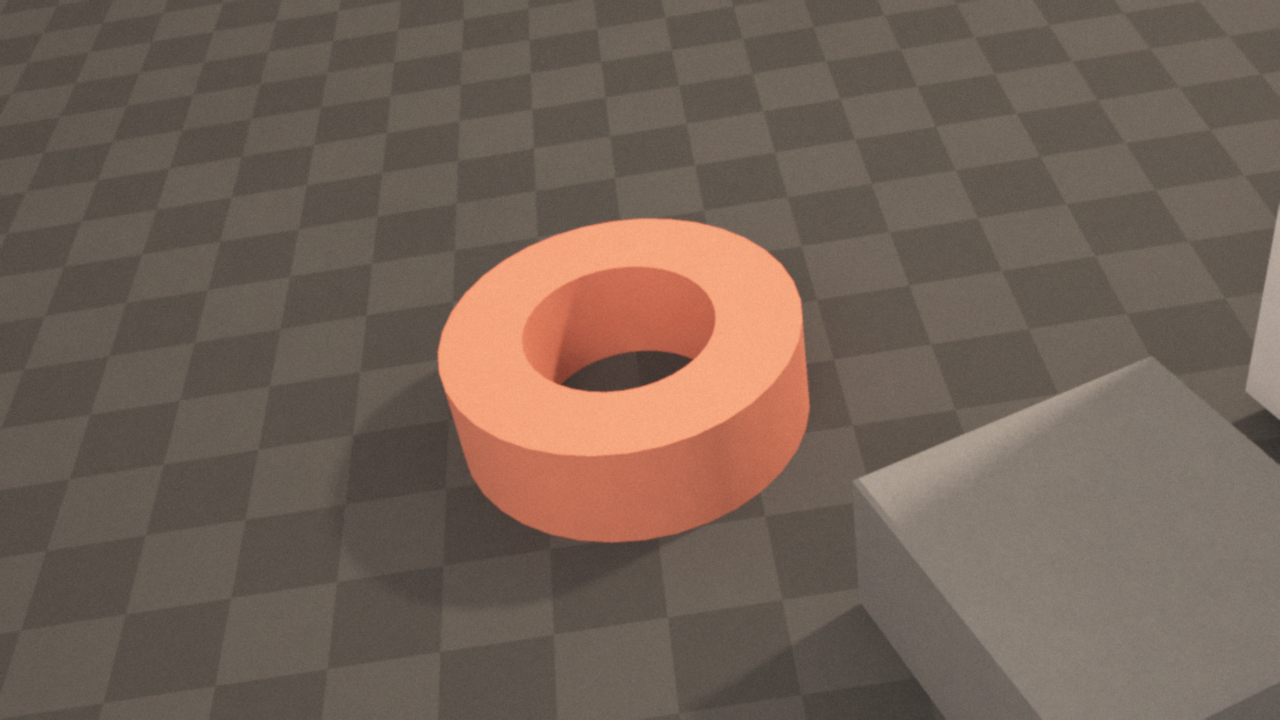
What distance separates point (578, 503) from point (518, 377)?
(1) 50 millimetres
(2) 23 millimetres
(2) 23 millimetres
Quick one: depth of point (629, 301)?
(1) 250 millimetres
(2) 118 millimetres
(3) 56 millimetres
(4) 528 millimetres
(1) 250 millimetres
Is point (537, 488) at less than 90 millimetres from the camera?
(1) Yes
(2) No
(2) No
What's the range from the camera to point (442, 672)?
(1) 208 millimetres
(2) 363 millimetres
(1) 208 millimetres
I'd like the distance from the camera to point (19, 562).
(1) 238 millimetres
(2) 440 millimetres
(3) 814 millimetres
(1) 238 millimetres
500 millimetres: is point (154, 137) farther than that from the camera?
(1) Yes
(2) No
(2) No
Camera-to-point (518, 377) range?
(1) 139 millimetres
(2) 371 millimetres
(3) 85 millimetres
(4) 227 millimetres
(4) 227 millimetres
